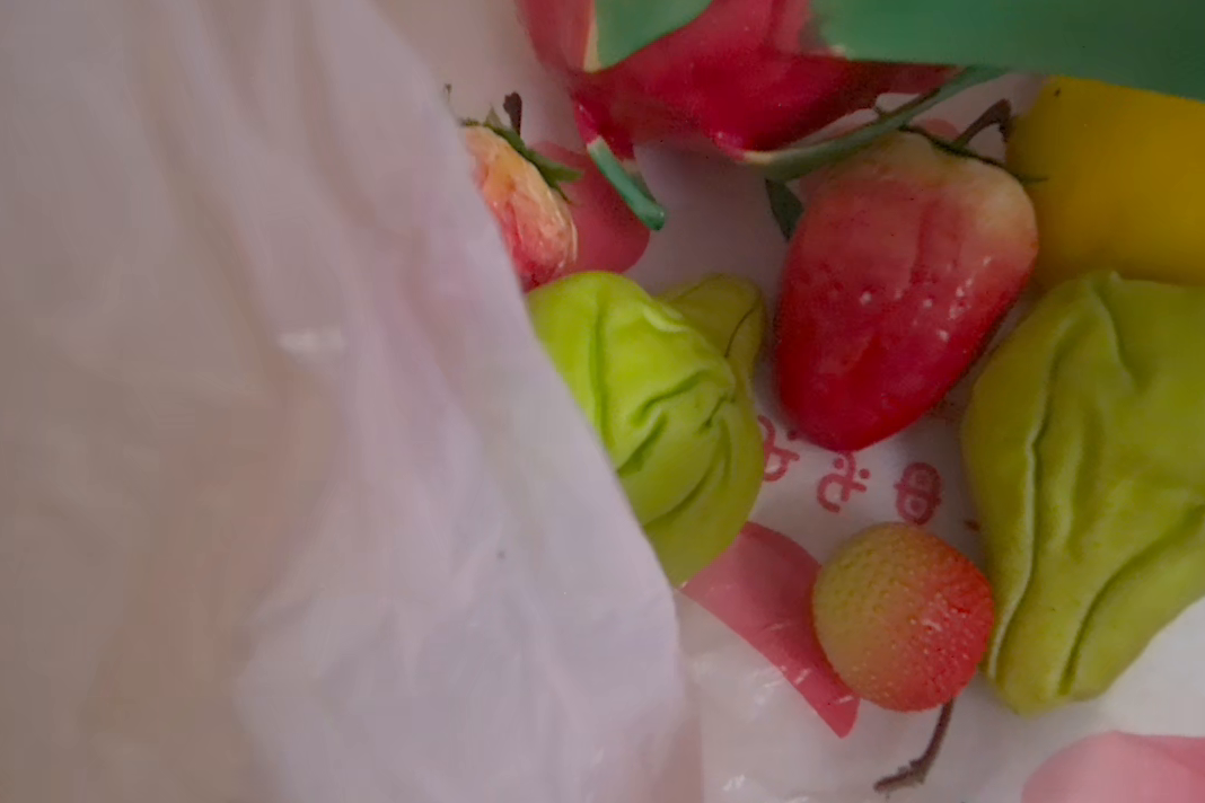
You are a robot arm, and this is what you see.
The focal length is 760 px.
[request] Which way should the wrist shift in the image, right or left, to go from hovering above the red fruit located at column 912, row 253 to hovering above the lemon located at column 1182, row 192?
[reply] right
[request] If the robot pushed the red fruit located at column 912, row 253 sideways toward the lemon located at column 1182, row 192, would it push to the right or left, as seen by the camera?
[reply] right
